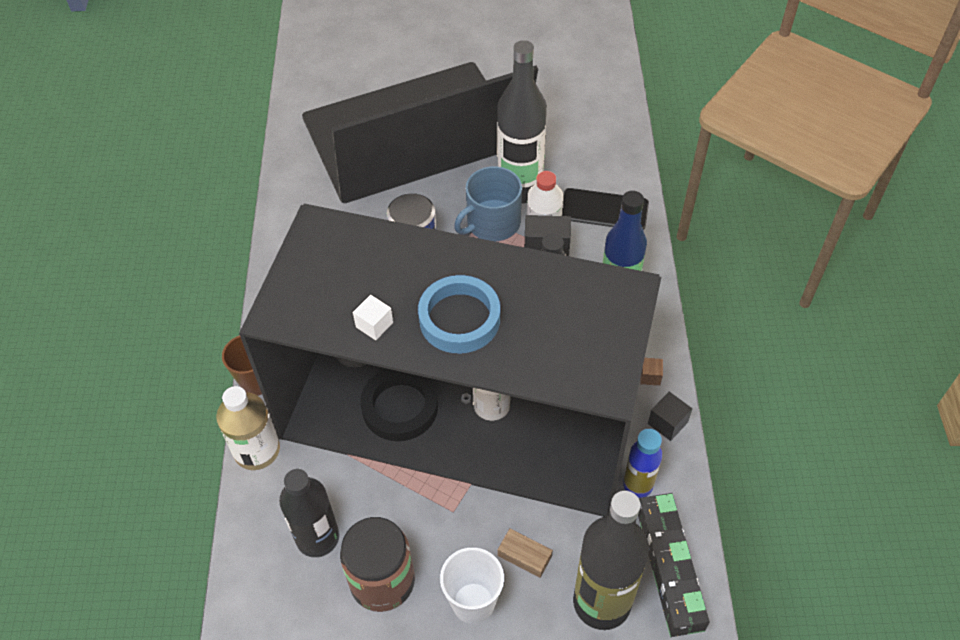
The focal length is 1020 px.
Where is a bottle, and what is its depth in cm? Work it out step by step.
Location: (522, 121)
Edges: (498, 122), (545, 122)
Size in pixels = 545 − 498 = 47 px
Real size ≈ 7.2 cm
Depth = focal length × real size ÷ size in pixels = 1020 × 7.2 ÷ 47 = 156.3 cm
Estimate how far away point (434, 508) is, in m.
1.406
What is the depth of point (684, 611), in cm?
128.0
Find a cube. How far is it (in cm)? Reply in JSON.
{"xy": [373, 317], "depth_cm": 121.6}
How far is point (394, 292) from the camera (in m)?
1.276
